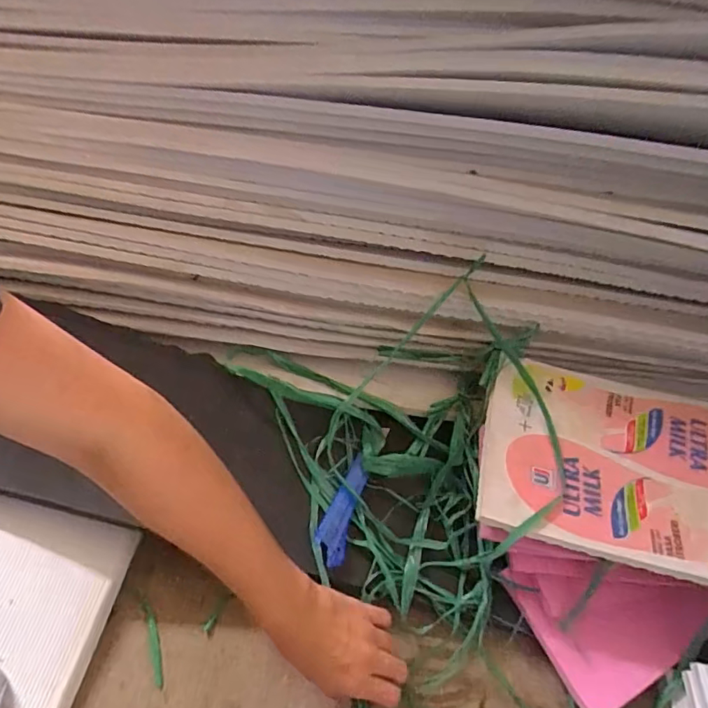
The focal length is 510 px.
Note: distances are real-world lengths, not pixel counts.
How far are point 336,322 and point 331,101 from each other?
24.1 cm

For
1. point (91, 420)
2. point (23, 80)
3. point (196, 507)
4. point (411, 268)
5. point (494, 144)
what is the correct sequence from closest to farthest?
point (91, 420), point (196, 507), point (494, 144), point (411, 268), point (23, 80)

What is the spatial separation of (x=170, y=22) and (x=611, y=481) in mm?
723

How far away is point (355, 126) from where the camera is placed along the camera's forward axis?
1.900ft

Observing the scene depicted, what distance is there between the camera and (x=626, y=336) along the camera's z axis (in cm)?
56.3

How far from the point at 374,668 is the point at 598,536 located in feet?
0.726

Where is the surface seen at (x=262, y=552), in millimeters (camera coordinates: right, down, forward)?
(-64, 139, 358)

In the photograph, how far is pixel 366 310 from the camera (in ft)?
1.963

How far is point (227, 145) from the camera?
0.598 m

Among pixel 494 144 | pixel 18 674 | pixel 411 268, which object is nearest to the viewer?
pixel 18 674

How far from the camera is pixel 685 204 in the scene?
1.752 feet

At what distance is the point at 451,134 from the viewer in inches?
21.80

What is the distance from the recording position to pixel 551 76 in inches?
18.55

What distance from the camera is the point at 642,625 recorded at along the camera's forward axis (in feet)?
1.544

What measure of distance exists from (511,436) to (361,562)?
7.47 inches

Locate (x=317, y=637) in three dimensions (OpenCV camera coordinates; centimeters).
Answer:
(-2.8, 21.4, 38.7)

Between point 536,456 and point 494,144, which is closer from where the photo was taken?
point 536,456

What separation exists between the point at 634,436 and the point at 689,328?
5.74 inches

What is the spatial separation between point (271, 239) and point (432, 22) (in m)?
0.303

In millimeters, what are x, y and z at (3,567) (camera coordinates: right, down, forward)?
(-303, 185, 443)

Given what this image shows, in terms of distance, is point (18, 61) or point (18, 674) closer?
point (18, 674)

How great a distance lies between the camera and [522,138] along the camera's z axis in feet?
1.753

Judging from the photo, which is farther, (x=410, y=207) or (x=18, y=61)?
(x=18, y=61)
